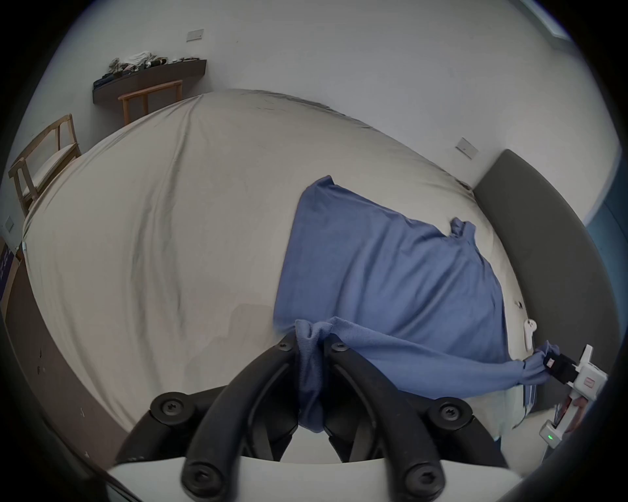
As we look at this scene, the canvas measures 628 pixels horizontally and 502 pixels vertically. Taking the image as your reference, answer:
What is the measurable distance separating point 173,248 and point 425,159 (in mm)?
1389

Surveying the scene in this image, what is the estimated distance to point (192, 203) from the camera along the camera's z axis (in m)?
0.279

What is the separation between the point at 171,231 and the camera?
0.785ft

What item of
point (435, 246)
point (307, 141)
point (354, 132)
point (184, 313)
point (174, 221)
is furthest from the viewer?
point (354, 132)

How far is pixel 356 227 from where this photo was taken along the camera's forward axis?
1.189 ft

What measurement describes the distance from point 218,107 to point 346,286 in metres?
0.915

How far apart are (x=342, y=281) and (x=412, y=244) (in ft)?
0.705

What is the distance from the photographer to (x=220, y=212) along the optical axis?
28.7 cm

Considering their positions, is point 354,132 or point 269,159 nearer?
point 269,159

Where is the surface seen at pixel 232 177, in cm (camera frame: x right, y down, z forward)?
(-17.1, -15.7, 34.7)

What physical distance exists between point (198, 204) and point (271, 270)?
183mm

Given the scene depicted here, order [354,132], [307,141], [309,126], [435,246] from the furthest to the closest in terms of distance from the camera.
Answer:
[354,132], [309,126], [307,141], [435,246]

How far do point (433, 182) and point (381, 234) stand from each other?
0.653 metres

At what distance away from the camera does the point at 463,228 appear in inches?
20.28

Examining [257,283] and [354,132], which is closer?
[257,283]

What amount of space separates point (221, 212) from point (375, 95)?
1.201 meters

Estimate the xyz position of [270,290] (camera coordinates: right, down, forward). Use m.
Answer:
(-0.059, 0.051, 0.242)

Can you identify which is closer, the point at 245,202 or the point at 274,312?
the point at 274,312

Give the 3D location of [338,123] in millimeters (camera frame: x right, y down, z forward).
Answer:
(128, -674, 822)

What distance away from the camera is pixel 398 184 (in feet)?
1.858

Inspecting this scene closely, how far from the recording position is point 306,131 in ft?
2.010

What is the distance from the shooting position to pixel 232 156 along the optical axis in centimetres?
39.2

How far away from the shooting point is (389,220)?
0.416 m
